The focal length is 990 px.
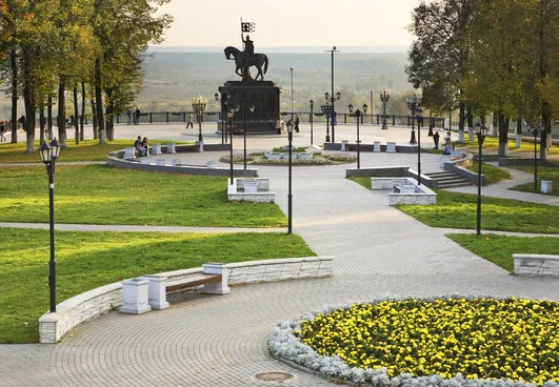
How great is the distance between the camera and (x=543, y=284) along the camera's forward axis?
78.5 feet

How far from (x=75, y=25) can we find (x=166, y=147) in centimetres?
1080

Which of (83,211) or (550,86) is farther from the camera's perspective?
(550,86)

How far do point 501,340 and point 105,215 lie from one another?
2046 cm

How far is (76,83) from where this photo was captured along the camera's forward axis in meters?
66.8

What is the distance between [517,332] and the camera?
1756 centimetres

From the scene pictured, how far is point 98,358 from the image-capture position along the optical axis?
55.9 feet

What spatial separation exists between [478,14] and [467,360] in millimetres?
52750

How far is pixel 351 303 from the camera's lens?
20.3 metres

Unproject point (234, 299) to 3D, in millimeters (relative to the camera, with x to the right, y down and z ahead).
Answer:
(-998, 2333, 21917)

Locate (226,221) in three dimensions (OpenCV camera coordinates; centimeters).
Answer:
(-180, 95, 3398)

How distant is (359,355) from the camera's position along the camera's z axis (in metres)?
16.5

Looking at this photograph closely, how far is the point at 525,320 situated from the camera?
18819 millimetres

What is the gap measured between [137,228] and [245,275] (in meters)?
9.55

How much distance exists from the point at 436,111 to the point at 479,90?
18.2 meters

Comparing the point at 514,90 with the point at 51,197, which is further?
the point at 514,90

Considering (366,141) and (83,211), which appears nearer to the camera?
(83,211)

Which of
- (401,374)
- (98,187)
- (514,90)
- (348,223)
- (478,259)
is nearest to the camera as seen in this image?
(401,374)

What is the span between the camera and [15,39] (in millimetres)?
53944

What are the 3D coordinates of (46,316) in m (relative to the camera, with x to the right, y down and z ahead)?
(-4.22, 2.23, 18.00)

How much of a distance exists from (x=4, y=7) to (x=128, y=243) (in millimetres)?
26528

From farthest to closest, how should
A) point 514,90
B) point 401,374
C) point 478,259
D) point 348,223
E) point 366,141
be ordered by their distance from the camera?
point 366,141, point 514,90, point 348,223, point 478,259, point 401,374

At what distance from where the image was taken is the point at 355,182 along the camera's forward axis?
47.1 meters
